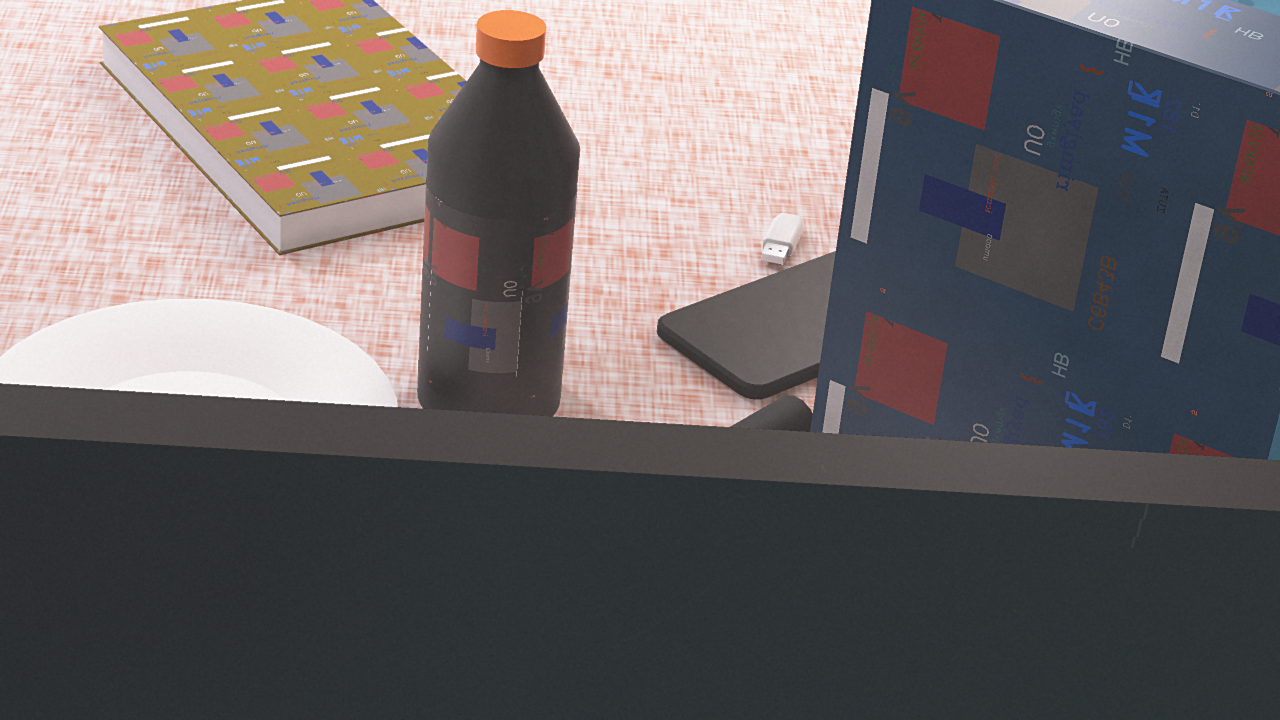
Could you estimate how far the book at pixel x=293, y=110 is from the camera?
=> 1.41 m
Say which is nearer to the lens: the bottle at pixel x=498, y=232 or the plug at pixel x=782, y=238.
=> the bottle
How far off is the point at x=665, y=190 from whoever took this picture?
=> 1.42 m
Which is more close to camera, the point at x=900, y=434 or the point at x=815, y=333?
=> the point at x=900, y=434
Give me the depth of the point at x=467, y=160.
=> 1.14 m
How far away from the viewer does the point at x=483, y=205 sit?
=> 1.14 m
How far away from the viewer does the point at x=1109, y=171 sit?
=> 0.94 m
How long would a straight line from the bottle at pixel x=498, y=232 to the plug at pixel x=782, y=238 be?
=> 0.25 m
